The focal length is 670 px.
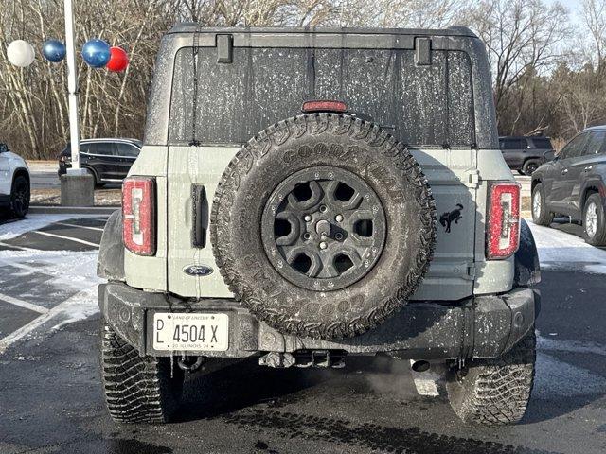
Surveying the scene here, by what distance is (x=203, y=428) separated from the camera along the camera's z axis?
3666 mm

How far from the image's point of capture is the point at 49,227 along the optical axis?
438 inches

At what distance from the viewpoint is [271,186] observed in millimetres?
2908

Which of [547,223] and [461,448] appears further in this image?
[547,223]

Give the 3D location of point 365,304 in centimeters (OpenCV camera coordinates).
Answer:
(27, 34, 292)

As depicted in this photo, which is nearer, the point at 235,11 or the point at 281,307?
the point at 281,307

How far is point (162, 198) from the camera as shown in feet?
10.6

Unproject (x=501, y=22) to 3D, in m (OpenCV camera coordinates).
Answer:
(15.20, -15.71, 51.12)

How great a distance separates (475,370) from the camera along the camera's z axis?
3623 millimetres

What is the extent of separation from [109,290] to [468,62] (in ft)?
7.04

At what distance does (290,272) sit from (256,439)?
1.13m

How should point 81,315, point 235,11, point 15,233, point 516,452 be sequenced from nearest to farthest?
point 516,452 < point 81,315 < point 15,233 < point 235,11

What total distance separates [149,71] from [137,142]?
12.7 m

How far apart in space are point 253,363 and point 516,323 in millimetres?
2147

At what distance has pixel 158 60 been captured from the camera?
132 inches

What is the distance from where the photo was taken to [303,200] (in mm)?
3025

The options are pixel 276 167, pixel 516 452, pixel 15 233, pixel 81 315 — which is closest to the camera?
pixel 276 167

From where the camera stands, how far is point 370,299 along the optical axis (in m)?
2.92

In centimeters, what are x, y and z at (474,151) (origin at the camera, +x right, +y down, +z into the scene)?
(85, -37, 329)

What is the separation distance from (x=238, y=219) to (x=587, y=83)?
4985cm

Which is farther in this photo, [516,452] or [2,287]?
[2,287]

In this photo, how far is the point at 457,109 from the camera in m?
3.35

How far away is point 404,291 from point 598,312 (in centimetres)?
411
